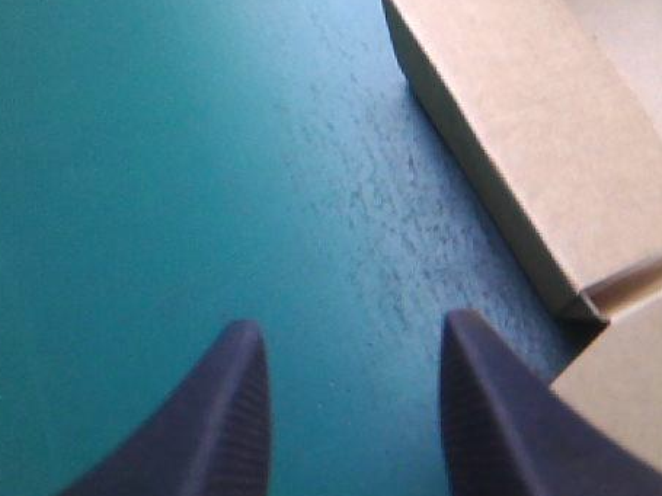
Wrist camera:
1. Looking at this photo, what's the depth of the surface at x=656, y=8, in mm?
~424 mm
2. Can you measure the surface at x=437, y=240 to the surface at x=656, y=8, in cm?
~19.6 cm
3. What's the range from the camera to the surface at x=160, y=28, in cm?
~49.9 cm
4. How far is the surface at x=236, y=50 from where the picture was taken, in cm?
~48.2 cm
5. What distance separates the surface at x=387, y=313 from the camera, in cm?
~41.8 cm
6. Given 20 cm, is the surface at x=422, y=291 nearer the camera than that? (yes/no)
no
